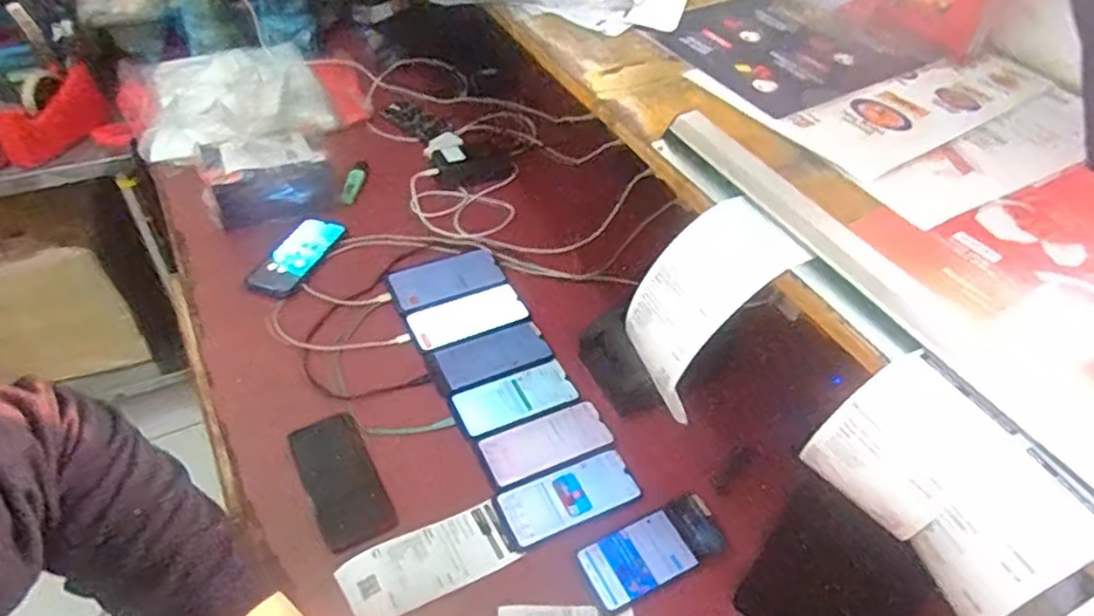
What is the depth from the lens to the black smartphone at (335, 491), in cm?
80.0
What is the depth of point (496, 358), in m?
0.94
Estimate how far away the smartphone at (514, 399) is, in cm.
89.5
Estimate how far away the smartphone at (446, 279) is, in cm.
103.4
